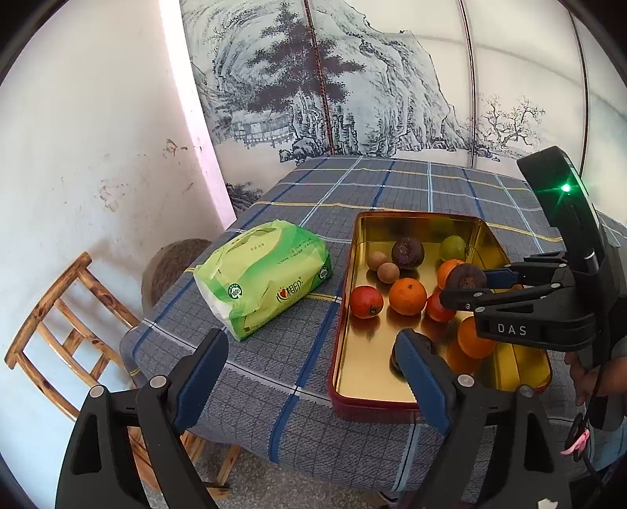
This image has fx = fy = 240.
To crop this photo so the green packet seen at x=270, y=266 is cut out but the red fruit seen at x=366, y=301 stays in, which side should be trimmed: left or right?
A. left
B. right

A. left

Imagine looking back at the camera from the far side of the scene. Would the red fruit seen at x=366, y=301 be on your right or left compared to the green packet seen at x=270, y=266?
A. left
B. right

A. left

